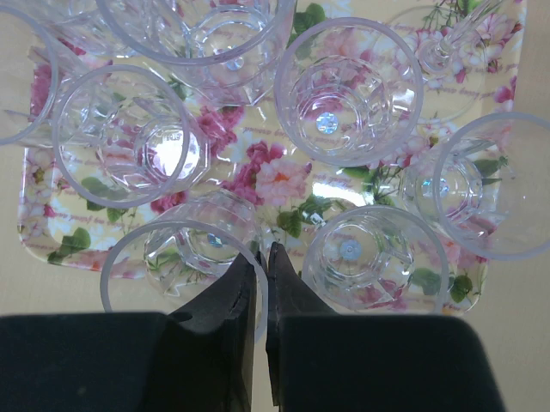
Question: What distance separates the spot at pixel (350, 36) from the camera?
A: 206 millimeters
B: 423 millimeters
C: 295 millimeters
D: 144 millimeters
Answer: A: 206 millimeters

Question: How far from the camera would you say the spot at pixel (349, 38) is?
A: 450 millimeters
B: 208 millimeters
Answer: B: 208 millimeters

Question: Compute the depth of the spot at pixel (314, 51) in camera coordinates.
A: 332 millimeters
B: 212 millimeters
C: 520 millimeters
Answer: B: 212 millimeters

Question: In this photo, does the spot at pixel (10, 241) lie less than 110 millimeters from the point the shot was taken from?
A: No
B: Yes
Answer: A: No

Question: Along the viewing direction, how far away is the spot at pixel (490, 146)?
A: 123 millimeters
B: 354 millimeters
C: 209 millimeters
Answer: C: 209 millimeters

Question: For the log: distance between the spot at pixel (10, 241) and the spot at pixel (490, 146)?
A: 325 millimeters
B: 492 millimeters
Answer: A: 325 millimeters

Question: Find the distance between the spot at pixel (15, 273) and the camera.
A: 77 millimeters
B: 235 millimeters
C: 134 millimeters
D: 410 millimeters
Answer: B: 235 millimeters

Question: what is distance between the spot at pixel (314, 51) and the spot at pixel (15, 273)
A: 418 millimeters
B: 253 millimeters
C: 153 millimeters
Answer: B: 253 millimeters

